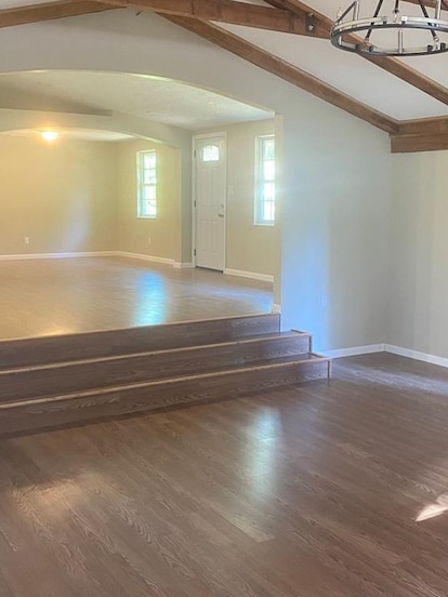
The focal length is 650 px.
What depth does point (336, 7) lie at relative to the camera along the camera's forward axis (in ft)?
14.9

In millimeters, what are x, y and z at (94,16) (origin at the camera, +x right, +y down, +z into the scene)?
(-1007, -2201, 5044)

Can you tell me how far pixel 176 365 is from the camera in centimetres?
546

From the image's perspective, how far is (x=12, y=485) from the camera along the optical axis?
3.80 meters

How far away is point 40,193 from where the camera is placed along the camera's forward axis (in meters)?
11.5

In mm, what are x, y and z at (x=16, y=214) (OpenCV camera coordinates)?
(-3534, -1440, 11237)

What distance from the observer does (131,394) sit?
5.06 m

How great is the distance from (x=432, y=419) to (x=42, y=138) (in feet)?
29.0

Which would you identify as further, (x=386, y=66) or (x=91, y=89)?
(x=91, y=89)

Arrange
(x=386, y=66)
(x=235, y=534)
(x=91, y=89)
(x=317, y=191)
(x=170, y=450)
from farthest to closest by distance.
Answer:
1. (x=91, y=89)
2. (x=317, y=191)
3. (x=386, y=66)
4. (x=170, y=450)
5. (x=235, y=534)

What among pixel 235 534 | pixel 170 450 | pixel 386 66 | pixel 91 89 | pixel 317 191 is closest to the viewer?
pixel 235 534

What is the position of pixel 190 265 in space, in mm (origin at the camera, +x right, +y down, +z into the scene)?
(-529, -538, 10511)

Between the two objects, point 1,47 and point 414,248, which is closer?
point 1,47

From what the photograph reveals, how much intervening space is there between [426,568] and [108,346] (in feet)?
10.6

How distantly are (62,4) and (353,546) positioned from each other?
160 inches

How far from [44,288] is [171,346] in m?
2.90

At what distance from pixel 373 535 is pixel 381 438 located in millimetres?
1350

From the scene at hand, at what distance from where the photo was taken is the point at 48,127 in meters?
9.15

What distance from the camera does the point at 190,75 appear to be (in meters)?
5.55

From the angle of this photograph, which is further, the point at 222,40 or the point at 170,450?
the point at 222,40

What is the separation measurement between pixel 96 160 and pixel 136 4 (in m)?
7.89

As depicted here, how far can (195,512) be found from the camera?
346 cm

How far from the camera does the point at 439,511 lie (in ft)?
11.2
